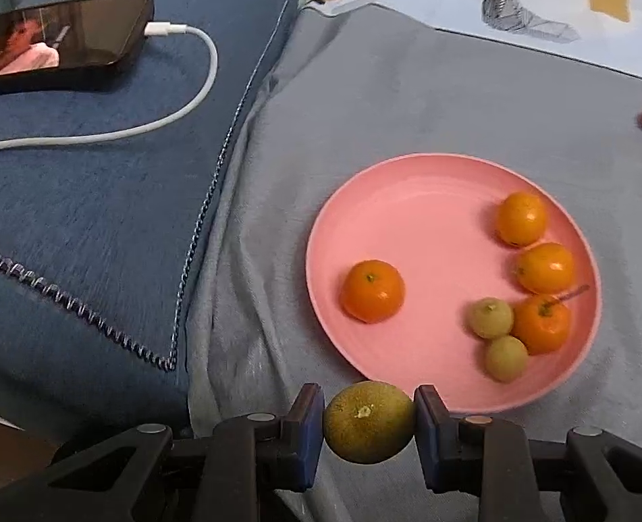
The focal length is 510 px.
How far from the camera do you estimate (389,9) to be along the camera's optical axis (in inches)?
20.33

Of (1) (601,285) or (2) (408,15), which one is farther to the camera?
(2) (408,15)

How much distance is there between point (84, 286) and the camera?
206 millimetres

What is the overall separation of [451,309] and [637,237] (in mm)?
183

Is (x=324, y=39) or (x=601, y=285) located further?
(x=324, y=39)

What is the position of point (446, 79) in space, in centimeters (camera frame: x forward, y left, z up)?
(45.9, -12.0, 17.9)

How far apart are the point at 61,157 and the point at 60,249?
1.79 inches

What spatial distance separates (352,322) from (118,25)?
22.5cm

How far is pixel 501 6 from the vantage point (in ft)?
1.74

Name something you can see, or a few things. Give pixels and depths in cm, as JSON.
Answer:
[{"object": "phone", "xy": [31, 46], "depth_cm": 22.9}, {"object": "blue cushion", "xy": [115, 175], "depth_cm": 23.0}, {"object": "round yellow-green fruit", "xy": [370, 421], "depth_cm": 12.6}, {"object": "pink plate", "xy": [426, 202], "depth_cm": 36.3}]

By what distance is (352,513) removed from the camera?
255mm

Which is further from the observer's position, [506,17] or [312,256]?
[506,17]

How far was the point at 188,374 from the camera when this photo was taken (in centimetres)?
27.8

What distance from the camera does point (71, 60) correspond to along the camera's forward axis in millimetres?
223

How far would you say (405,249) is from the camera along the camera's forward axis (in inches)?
13.48

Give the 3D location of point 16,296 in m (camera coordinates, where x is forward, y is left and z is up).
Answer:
(0.180, 0.127, -0.014)

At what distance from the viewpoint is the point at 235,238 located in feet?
1.06
